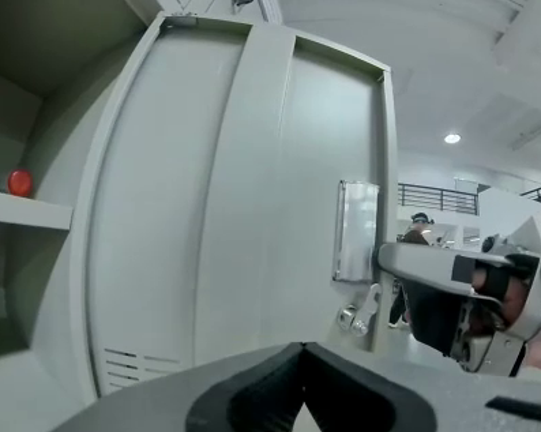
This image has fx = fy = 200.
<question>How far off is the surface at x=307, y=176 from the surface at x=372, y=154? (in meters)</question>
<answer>Approx. 0.074 meters.</answer>
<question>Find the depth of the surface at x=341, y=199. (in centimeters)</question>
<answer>Approx. 17.1 centimeters.</answer>
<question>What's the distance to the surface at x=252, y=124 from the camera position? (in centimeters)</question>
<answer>Approx. 16.0 centimeters.</answer>
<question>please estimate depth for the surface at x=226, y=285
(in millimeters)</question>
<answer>Approx. 142 millimeters.</answer>
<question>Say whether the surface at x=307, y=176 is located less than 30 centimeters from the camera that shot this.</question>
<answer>Yes.</answer>
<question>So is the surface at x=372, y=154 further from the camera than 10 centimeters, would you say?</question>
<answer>Yes.</answer>
